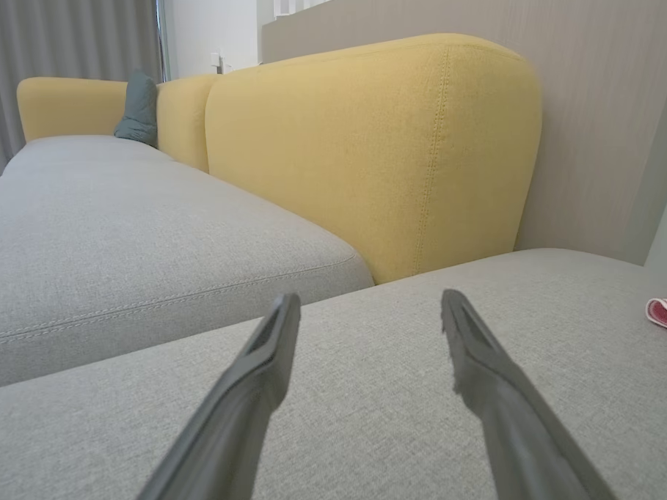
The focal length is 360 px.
What's the depth of the surface at 32,322 in this frame? Use a full sentence.
=> Along the camera's viewing axis, the surface at 32,322 is 36 centimeters out.
camera to the yellow backrest seen at 368,146 distance pls
Use a full sentence.
=> The photo places the yellow backrest seen at 368,146 at a depth of 61 centimeters.
Between the surface at 246,456 and the yellow backrest seen at 368,146, what's the distance? Use a full sentence.
=> The distance from the surface at 246,456 to the yellow backrest seen at 368,146 is 59 centimeters.
Relative to the camera, is the surface at 180,268 nearer than the surface at 372,201?
=> Yes.
I'd like to know how much farther the surface at 81,449 is than the surface at 246,456 from where the camera is. Use a full sentence.
=> Subtracting the depth of the surface at 246,456 from that of the surface at 81,449 gives 11 centimeters.
For the surface at 654,22 and the surface at 39,119, whose distance to the camera is larger? Use a full sentence.
=> Depth comparison of the surface at 654,22 and the surface at 39,119: the farther is the surface at 39,119.
Measure the surface at 81,449 to the surface at 32,322, straight line. Use a full sentence.
=> Taking depth into account, the surface at 81,449 and the surface at 32,322 are 25 centimeters apart.
Using depth, how far is the surface at 39,119 from the surface at 372,201? Use a full sentence.
=> From the surface at 39,119 to the surface at 372,201 it is 241 centimeters.
